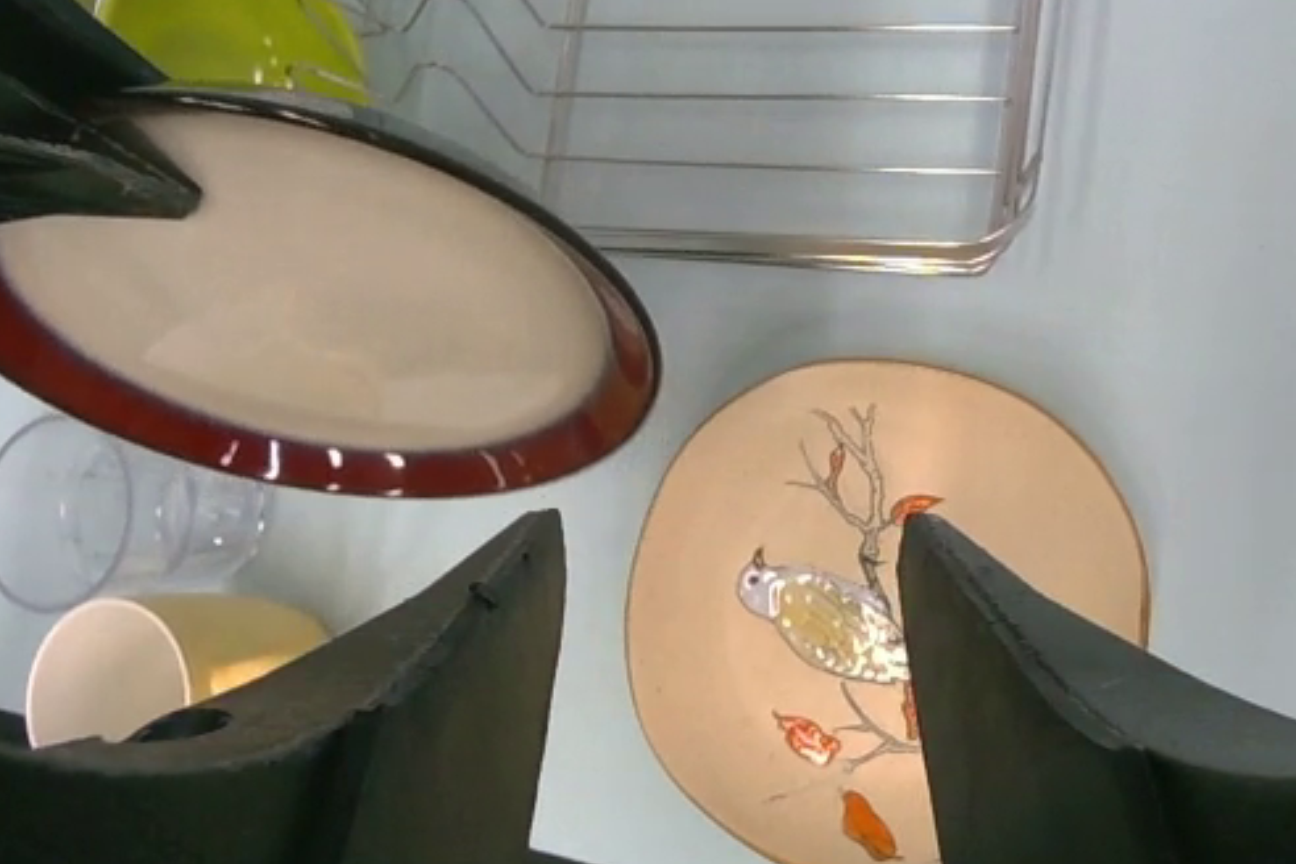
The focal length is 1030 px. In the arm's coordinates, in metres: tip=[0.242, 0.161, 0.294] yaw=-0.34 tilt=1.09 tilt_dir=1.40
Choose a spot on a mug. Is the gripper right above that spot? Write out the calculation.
Mug: at (122, 662)
Going straight down, the gripper lands at: (946, 577)
Gap right in the image ≈ -0.319 m
Gap up in the image ≈ -0.034 m
Image right, in the arm's axes = (cos(yaw), sin(yaw)) = (cos(-0.34), sin(-0.34)) = (0.943, -0.333)
Image up, in the arm's axes = (-sin(yaw), cos(yaw)) = (0.333, 0.943)
Move = gap right * image right + gap up * image up = -0.319 * (0.943, -0.333) + (-0.034) * (0.333, 0.943) = (-0.312, 0.074) m
Target = tip + move = (0.242, 0.161) + (-0.312, 0.074) = (-0.070, 0.235) m
Length of the move = sqrt((-0.312)^2 + 0.074^2) = 0.321 m
Lined up (within 0.02 m)? 0.321 >= 0.02, so no
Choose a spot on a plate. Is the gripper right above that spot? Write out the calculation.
Plate: at (775, 704)
Going straight down, the gripper lands at: (946, 577)
Gap right in the image ≈ -0.069 m
Gap up in the image ≈ -0.051 m
Image right, in the arm's axes = (cos(yaw), sin(yaw)) = (cos(-0.34), sin(-0.34)) = (0.943, -0.333)
Image up, in the arm's axes = (-sin(yaw), cos(yaw)) = (0.333, 0.943)
Move = gap right * image right + gap up * image up = -0.069 * (0.943, -0.333) + (-0.051) * (0.333, 0.943) = (-0.082, -0.025) m
Target = tip + move = (0.242, 0.161) + (-0.082, -0.025) = (0.160, 0.136) m
Length of the move = sqrt((-0.082)^2 + (-0.025)^2) = 0.086 m
Lined up (within 0.02 m)? 0.086 >= 0.02, so no
